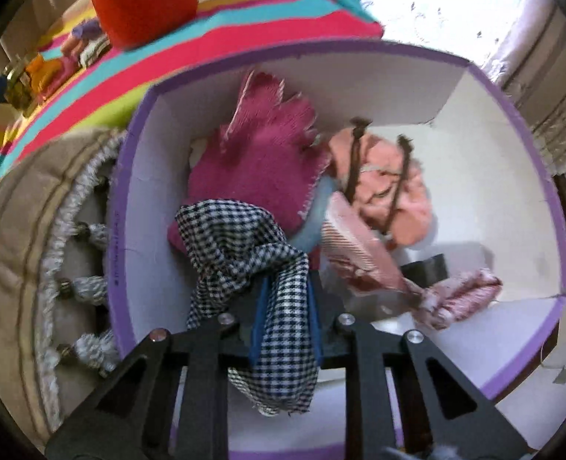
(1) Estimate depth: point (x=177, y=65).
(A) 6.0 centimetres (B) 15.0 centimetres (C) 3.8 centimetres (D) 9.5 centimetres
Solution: B
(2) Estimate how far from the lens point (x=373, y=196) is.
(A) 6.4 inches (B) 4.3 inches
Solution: A
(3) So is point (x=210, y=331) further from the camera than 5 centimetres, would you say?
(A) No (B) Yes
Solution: B
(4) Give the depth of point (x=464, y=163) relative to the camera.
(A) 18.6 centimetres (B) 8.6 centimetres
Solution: A
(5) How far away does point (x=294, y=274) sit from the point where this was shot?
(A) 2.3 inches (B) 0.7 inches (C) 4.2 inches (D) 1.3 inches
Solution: C
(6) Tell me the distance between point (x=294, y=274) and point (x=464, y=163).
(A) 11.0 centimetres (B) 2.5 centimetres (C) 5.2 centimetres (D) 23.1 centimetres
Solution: D
